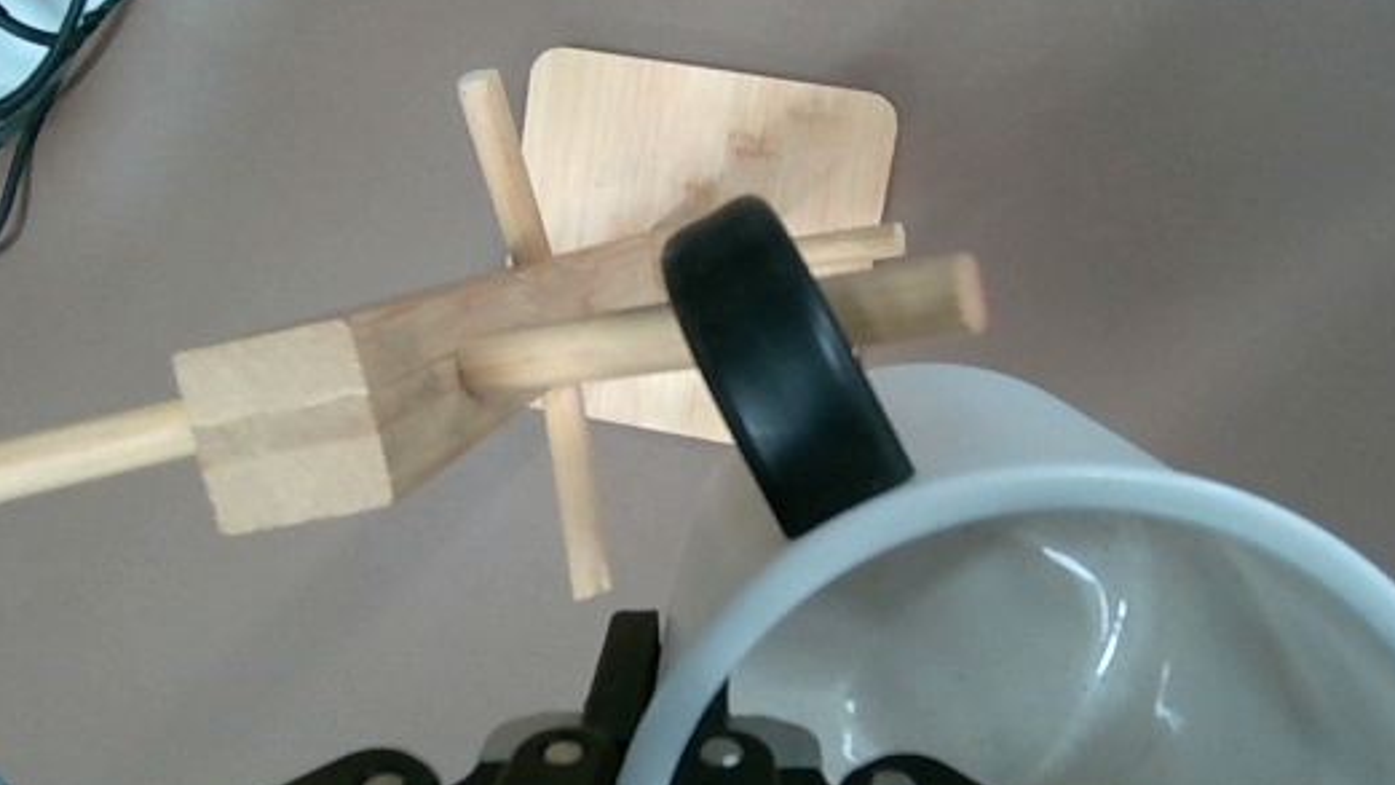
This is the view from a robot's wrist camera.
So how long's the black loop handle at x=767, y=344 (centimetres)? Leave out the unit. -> 3.5
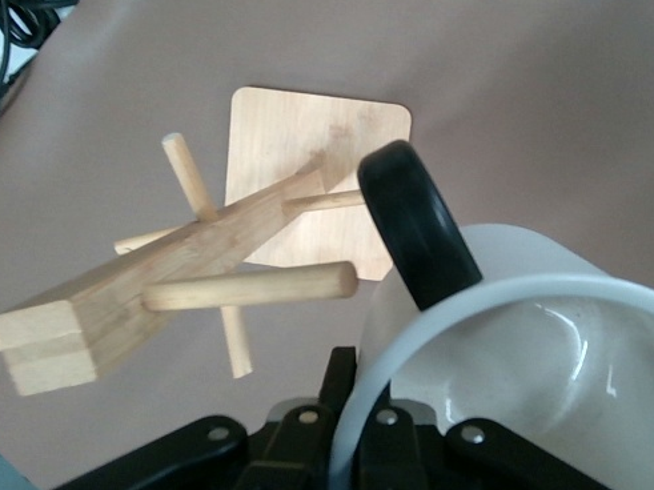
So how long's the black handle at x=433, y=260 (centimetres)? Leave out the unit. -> 3.5
